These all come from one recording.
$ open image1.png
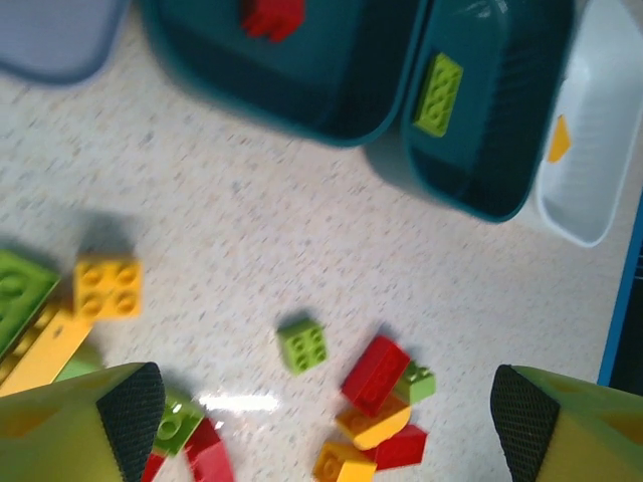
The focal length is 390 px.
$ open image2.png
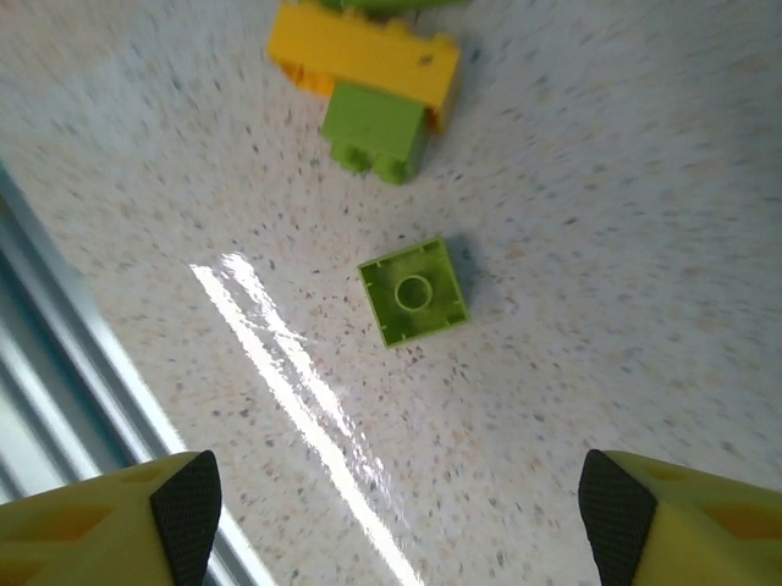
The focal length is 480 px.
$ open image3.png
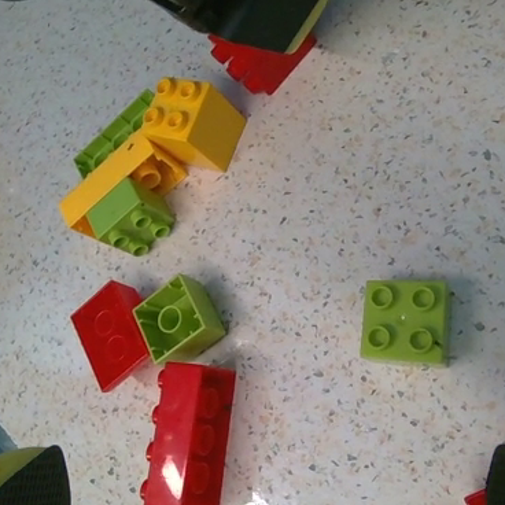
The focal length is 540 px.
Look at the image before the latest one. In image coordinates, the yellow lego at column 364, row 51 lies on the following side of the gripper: left.
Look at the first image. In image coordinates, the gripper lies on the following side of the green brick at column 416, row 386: left.
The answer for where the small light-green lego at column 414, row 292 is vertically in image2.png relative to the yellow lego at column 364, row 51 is down.
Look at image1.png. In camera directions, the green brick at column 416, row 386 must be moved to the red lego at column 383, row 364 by 3 cm left, 2 cm up and 1 cm back.
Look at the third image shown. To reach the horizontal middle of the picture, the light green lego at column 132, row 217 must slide right.
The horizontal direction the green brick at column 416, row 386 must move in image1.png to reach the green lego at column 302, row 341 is left.
